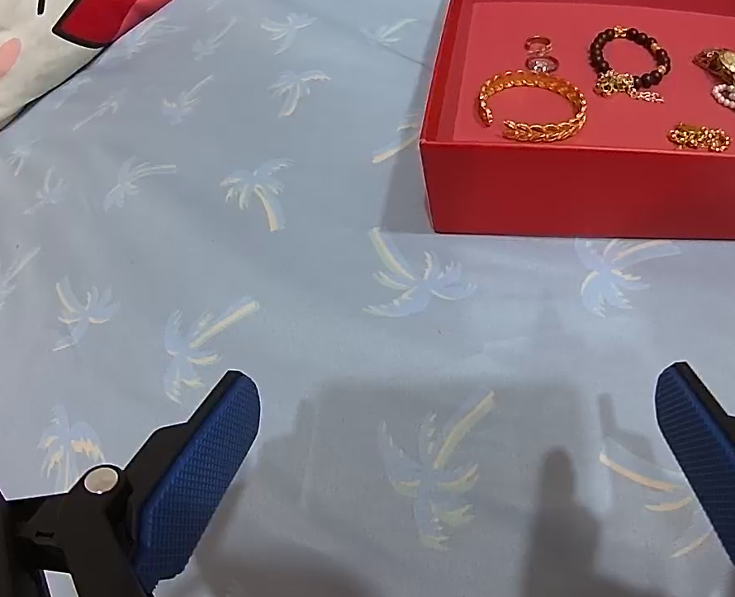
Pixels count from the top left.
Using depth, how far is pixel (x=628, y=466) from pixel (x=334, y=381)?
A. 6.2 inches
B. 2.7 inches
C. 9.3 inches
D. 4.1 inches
D
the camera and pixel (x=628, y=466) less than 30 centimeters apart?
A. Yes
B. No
A
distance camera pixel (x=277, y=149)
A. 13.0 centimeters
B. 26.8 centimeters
B
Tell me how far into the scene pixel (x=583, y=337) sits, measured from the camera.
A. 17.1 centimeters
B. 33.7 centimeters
A
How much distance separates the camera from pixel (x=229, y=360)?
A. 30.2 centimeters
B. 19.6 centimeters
B
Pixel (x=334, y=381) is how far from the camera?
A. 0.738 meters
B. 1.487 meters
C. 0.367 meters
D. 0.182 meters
D
